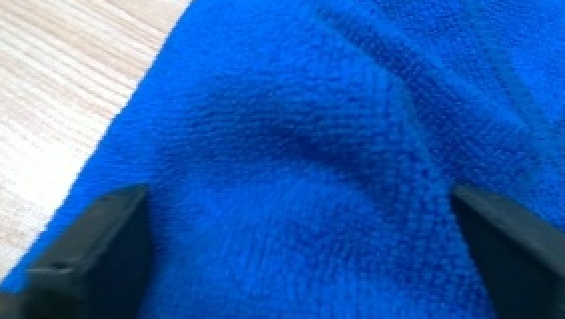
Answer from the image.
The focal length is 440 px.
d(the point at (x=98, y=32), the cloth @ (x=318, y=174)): 9.9 centimeters
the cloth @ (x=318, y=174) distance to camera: 8.8 centimeters
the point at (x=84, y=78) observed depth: 13.4 centimeters
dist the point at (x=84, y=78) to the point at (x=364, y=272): 10.4 centimeters
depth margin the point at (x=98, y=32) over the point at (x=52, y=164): 2.5 centimeters
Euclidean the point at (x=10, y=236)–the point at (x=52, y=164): 2.2 centimeters
